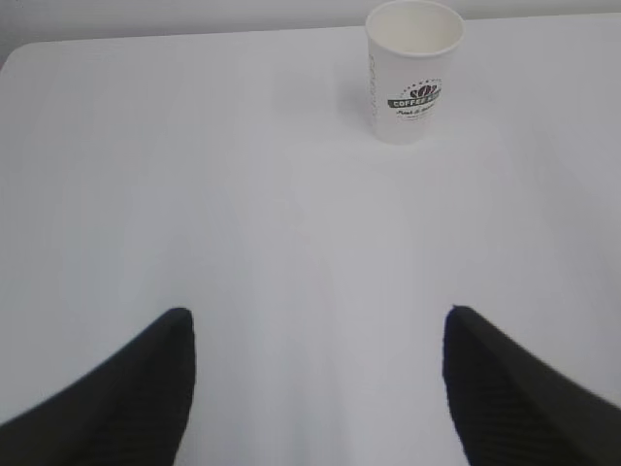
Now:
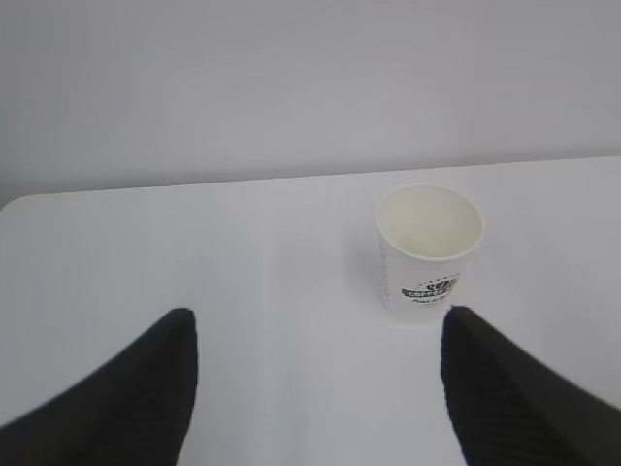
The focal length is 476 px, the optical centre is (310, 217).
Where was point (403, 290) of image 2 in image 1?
[388, 101]
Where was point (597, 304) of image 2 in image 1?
[566, 128]
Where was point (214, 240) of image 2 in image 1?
[213, 77]
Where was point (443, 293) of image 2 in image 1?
[426, 104]
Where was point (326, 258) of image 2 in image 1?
[319, 93]
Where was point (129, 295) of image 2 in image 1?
[135, 119]
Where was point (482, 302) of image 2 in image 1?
[462, 127]
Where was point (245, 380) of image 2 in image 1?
[243, 183]
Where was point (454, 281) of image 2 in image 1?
[436, 89]
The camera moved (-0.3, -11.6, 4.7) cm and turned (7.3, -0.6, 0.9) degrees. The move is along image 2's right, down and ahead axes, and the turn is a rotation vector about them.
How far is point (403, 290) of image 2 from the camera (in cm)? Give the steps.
In image 1: (388, 101)
Lens distortion: small
With the camera's turn undone = (388, 101) rotated by (-7.3, 0.6, -0.9) degrees = (390, 162)
Shift in y = 162 - 290 = -128 px
Pixels from centre = 162 - 217 = -55 px
Depth = (focal length * move down - pixels from centre * move ahead) / shift = (476 * (-11.6) - (-55) * 4.7) / (-128) = (-5521.6 - (-258.5)) / (-128) = -5263.1 / (-128) = 41.1 cm
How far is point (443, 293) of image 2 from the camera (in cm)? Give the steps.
In image 1: (426, 104)
Lens distortion: small
With the camera's turn undone = (426, 104) rotated by (-7.3, 0.6, -0.9) degrees = (427, 165)
Shift in y = 165 - 293 = -128 px
Pixels from centre = 165 - 217 = -52 px
Depth = (focal length * move down - pixels from centre * move ahead) / shift = (476 * (-11.6) - (-52) * 4.7) / (-128) = (-5521.6 - (-244.4)) / (-128) = -5277.2 / (-128) = 41.2 cm
